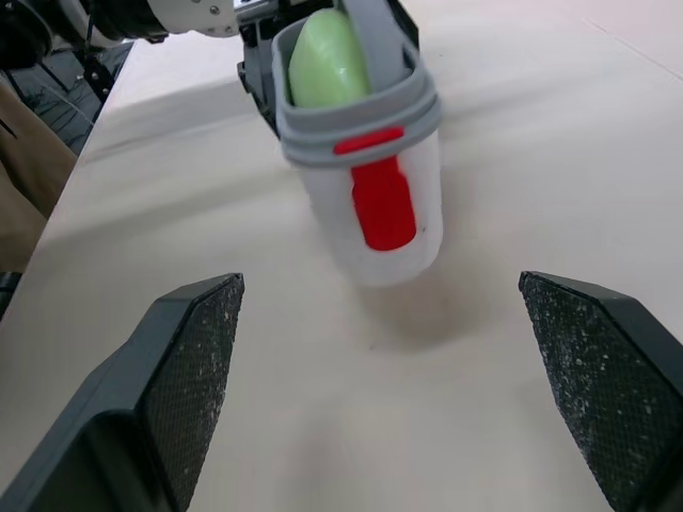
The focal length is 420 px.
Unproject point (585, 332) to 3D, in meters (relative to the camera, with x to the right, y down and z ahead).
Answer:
(0.045, 0.014, 0.077)

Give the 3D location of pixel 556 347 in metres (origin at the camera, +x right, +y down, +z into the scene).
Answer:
(0.045, 0.019, 0.087)

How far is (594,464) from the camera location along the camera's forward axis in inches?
2.93

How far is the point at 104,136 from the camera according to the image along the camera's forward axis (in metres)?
0.42

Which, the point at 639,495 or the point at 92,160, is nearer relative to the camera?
the point at 639,495

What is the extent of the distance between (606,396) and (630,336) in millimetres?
11

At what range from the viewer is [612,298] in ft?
0.25

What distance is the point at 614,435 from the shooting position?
68 mm

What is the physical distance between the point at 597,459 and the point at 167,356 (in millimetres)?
76

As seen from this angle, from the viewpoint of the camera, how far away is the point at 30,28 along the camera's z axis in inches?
11.03

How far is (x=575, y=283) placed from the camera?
8.7cm

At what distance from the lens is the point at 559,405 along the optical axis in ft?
0.29

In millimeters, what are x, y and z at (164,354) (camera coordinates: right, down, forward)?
(-27, 15, 63)

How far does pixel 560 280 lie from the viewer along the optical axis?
91 millimetres

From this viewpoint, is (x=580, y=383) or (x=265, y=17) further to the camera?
(x=265, y=17)

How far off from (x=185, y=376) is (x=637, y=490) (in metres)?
0.07

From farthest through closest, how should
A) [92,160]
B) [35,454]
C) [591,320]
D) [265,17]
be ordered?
[92,160], [265,17], [591,320], [35,454]

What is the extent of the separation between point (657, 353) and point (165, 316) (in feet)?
0.26

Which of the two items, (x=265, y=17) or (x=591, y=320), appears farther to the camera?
(x=265, y=17)

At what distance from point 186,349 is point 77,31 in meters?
0.32

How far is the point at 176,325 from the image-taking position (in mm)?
69

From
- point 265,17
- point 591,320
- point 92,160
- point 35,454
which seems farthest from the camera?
point 92,160
